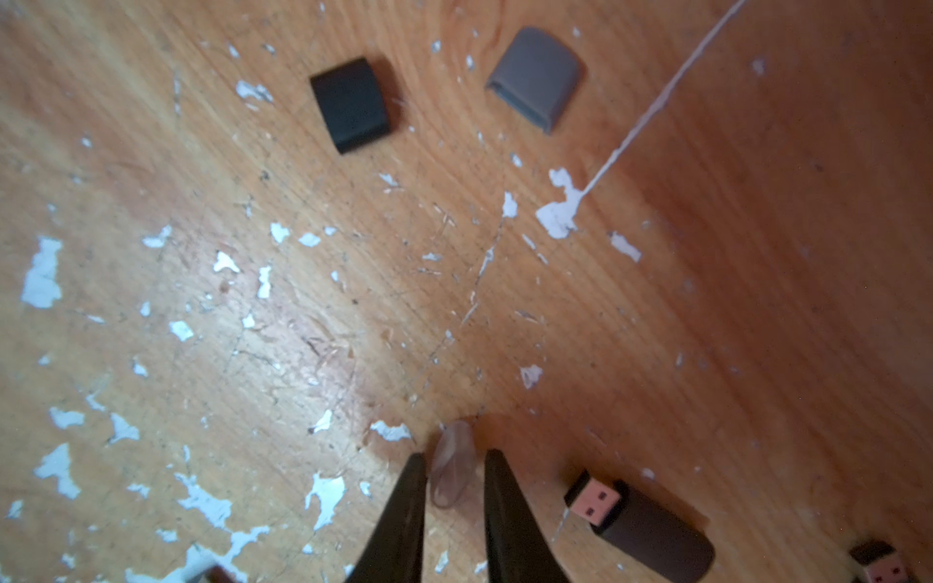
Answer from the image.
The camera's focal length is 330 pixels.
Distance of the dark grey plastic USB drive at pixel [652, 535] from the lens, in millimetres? Looks like 101 mm.
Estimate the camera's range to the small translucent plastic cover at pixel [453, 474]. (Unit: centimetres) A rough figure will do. About 10 cm from the camera.
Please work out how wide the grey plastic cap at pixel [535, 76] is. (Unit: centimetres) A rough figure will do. Something like 2 cm.
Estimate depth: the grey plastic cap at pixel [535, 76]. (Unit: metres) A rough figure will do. Depth: 0.08 m.
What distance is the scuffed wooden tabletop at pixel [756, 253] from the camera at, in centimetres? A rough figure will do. Roughly 9 cm from the viewpoint.
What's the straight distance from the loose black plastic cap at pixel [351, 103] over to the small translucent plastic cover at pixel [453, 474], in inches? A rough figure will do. 4 in
